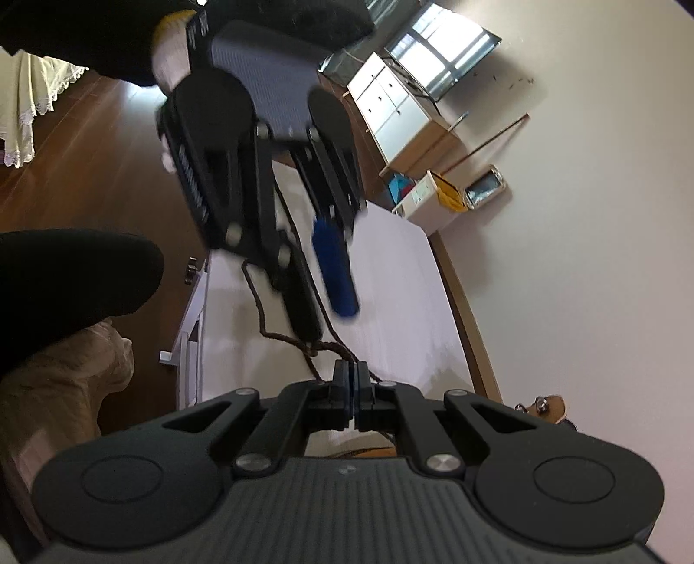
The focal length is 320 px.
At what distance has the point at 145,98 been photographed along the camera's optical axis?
124.4cm

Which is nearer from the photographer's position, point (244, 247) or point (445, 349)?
point (244, 247)

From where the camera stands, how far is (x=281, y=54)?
137 millimetres

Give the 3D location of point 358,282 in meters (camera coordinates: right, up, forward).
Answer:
(0.013, 0.018, 0.432)

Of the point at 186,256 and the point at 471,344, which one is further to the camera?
the point at 471,344

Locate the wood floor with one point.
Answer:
[87,152]

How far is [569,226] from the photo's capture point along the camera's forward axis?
4.626ft

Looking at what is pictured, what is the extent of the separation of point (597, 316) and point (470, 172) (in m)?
1.256

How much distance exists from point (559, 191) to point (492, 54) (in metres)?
1.324

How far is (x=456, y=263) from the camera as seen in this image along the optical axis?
2036mm

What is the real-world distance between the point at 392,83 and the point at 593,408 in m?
2.589

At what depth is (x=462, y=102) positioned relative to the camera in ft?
6.706

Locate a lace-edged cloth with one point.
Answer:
[34,104]

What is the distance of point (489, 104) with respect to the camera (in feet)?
6.087

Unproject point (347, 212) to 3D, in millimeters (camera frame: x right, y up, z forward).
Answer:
(-1, 45, 169)

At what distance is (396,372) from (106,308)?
42.6 centimetres

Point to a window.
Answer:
[447,57]

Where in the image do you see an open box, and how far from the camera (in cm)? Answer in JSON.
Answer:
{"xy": [434, 198], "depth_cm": 182.3}

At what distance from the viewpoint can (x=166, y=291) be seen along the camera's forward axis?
0.911 metres

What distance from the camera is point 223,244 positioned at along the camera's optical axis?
12.5 cm

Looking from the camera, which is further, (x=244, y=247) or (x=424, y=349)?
(x=424, y=349)

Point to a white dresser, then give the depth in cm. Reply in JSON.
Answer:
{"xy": [391, 109], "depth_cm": 217.2}
